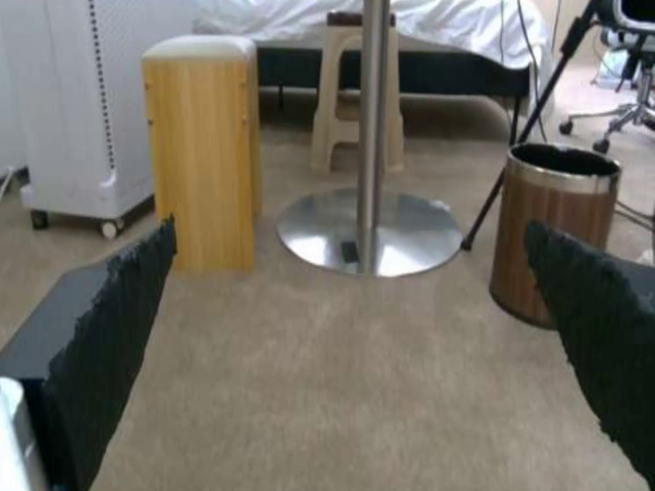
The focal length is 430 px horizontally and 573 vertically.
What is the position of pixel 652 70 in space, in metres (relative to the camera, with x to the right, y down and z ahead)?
(1.712, -0.690, 2.258)

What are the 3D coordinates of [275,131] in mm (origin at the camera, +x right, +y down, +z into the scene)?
(-278, -453, 2241)

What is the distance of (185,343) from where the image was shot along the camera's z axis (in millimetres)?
850

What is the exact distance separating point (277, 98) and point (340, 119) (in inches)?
50.96

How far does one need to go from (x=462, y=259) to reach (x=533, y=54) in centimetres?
114.5

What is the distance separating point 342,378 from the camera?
787mm

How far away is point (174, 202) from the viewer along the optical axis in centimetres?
102.3

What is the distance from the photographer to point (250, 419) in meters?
0.704

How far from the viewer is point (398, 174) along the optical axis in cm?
173.7

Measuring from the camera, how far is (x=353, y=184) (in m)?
1.629

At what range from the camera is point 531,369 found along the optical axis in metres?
0.826

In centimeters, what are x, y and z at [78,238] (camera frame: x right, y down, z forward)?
(-71.6, -1.6, 120.1)

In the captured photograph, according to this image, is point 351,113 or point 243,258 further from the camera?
point 351,113

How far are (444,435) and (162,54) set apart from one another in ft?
2.690

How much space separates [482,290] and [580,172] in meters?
0.297

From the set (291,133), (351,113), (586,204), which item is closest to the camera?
(586,204)

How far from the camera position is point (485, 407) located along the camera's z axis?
2.443 feet

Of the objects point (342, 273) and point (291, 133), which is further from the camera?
point (291, 133)

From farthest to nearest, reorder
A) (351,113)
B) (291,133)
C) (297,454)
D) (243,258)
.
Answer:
(291,133), (351,113), (243,258), (297,454)

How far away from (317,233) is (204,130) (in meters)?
0.399

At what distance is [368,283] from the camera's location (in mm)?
1049

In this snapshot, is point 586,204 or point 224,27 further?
point 224,27

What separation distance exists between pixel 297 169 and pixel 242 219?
28.73 inches
